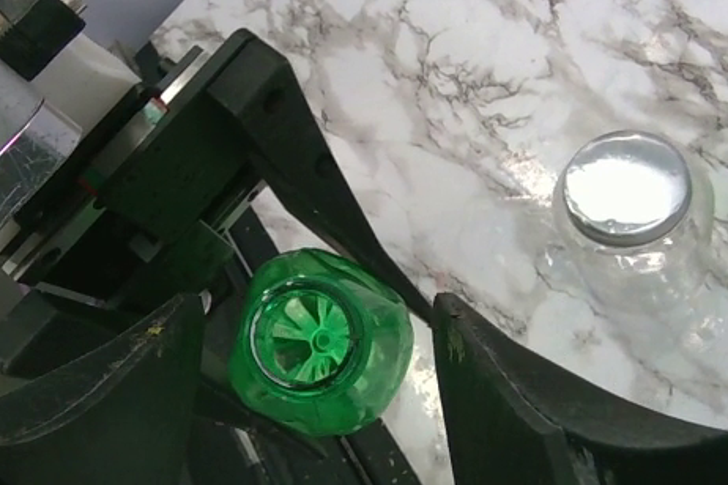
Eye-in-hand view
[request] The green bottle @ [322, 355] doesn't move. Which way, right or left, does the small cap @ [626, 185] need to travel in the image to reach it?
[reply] left
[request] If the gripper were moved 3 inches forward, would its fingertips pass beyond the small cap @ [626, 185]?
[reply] no
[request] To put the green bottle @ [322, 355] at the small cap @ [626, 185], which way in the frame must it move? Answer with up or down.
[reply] up
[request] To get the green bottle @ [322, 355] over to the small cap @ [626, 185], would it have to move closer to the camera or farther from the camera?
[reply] farther
